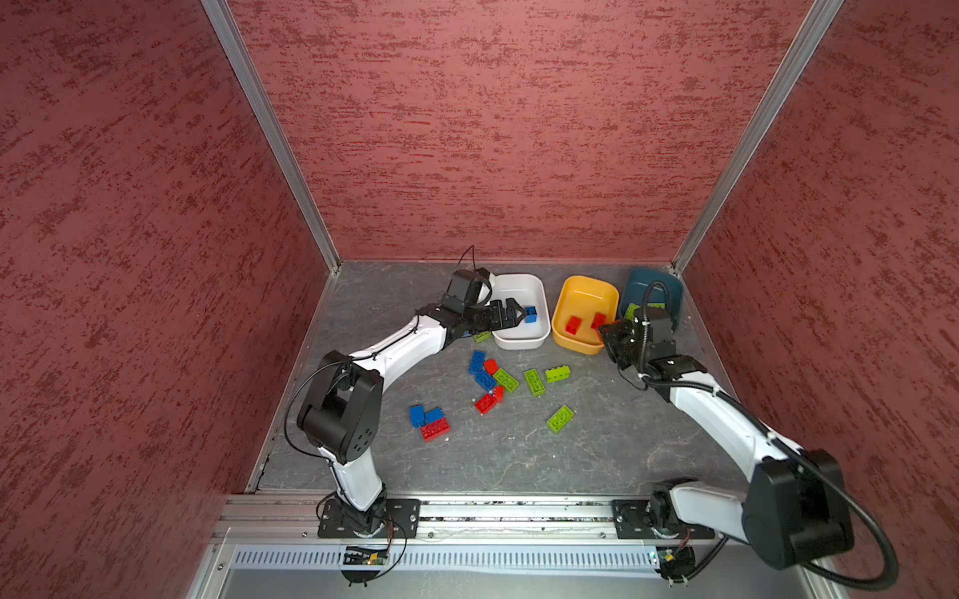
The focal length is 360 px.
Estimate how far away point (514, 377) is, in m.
0.958
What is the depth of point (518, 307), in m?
0.838
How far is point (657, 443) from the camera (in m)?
0.863
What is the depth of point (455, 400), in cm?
92.8
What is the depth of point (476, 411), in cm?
90.0
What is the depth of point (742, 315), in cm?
97.7
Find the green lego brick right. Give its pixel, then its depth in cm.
(563, 372), 95.5 cm
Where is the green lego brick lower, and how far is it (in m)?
(560, 420), 0.882 m
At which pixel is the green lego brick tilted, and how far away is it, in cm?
(504, 378), 94.5 cm
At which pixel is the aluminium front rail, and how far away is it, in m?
(572, 518), 0.768 m
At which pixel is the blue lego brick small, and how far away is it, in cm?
(435, 415), 89.1 cm
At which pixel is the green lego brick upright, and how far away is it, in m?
(533, 378), 0.954 m
